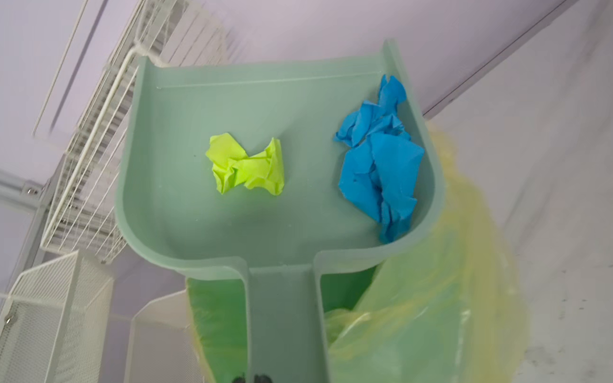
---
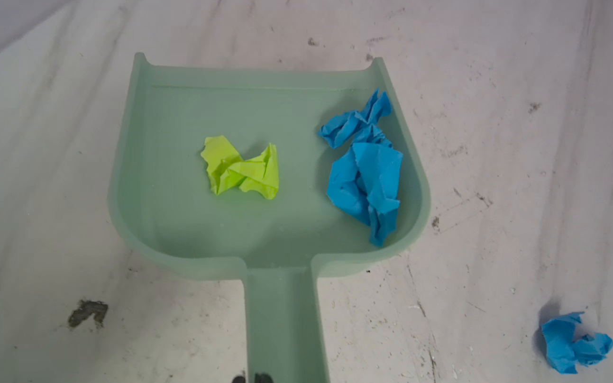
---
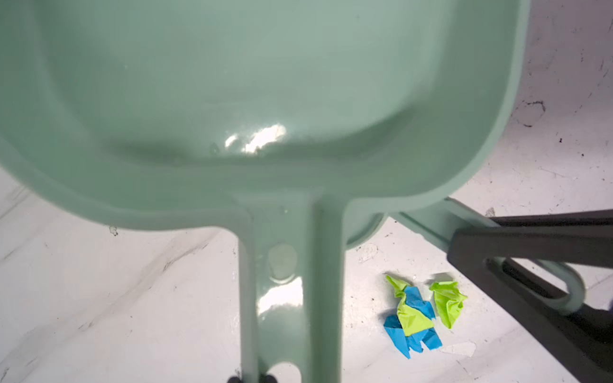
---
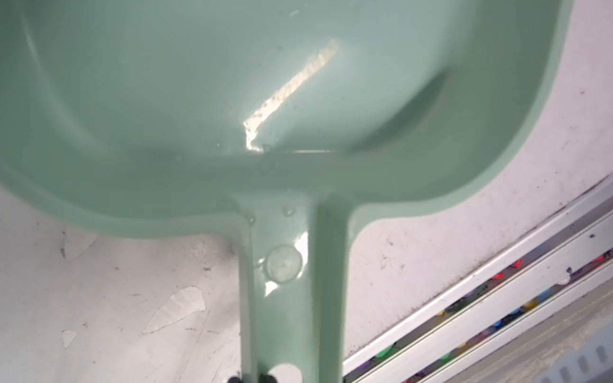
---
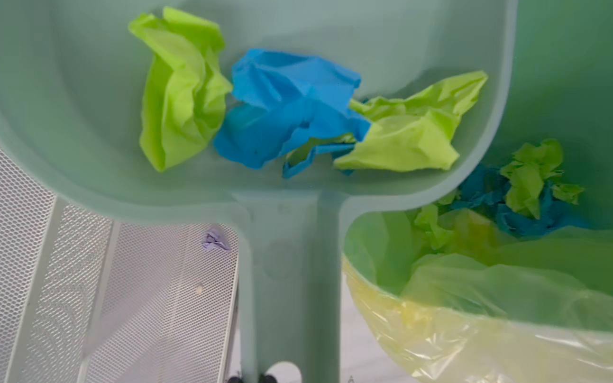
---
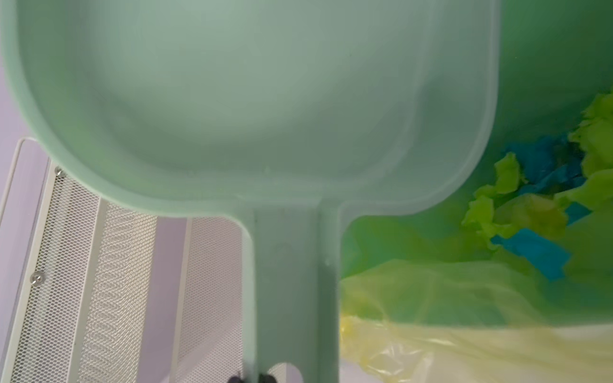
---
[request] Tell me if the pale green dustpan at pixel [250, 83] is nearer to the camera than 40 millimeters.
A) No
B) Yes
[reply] A)
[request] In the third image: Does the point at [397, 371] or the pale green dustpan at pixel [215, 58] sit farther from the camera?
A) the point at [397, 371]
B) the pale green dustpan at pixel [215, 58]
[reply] A)
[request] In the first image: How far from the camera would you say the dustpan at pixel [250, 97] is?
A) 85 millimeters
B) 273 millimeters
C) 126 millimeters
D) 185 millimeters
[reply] D)
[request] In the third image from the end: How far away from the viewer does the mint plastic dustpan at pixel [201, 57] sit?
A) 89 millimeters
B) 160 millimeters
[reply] A)
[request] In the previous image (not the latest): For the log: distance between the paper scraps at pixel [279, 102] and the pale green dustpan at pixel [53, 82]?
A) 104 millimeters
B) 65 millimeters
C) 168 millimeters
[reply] B)
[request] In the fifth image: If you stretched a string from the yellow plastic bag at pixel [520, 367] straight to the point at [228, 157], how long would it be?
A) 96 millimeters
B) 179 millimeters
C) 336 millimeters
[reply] B)
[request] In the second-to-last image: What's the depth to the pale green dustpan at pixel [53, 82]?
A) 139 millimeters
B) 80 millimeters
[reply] B)
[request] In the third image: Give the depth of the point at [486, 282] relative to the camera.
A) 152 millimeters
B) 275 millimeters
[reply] A)
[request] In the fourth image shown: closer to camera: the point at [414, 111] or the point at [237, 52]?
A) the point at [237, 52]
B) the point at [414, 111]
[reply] A)
